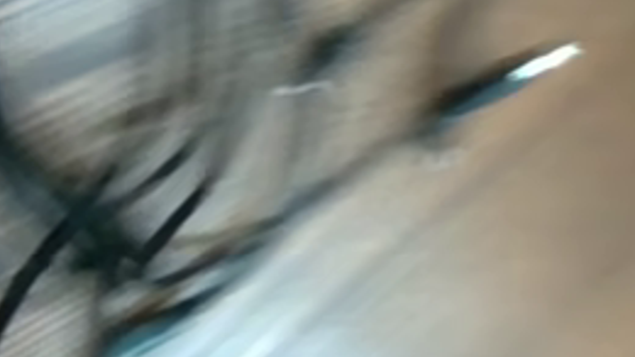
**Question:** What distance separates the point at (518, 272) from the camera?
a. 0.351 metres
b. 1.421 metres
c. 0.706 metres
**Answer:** a. 0.351 metres

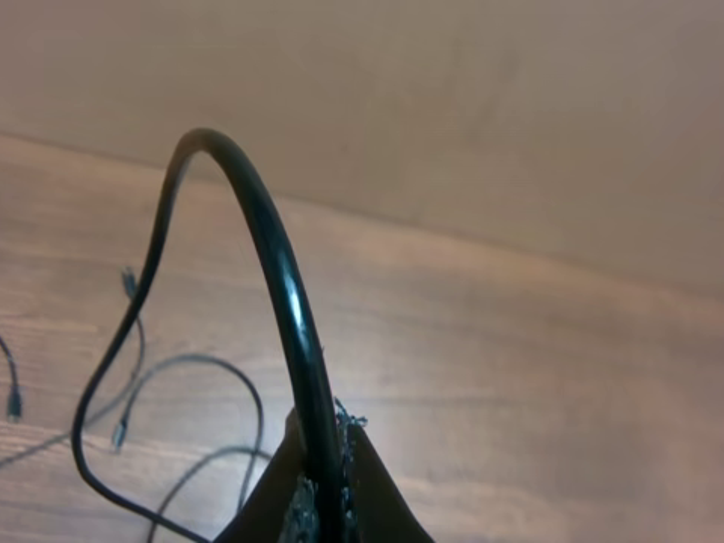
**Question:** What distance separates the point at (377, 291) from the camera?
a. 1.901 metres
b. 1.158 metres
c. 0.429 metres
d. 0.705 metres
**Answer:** d. 0.705 metres

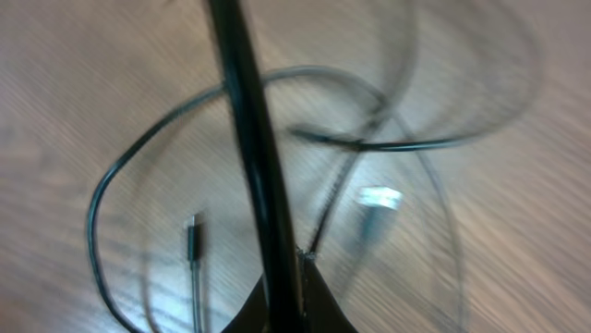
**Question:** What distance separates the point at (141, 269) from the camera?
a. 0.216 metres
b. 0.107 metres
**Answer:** a. 0.216 metres

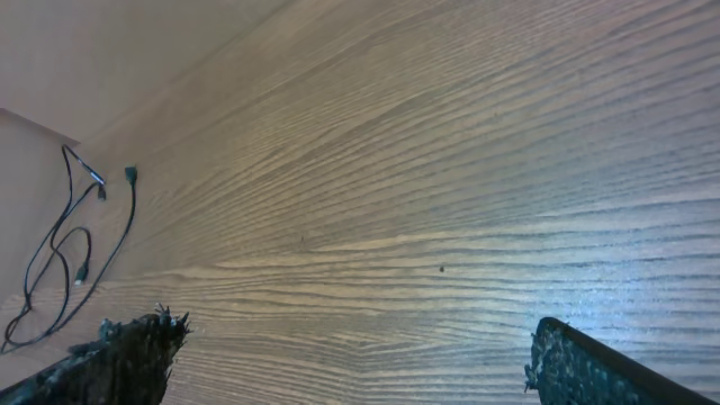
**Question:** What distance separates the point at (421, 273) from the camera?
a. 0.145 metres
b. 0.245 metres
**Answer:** b. 0.245 metres

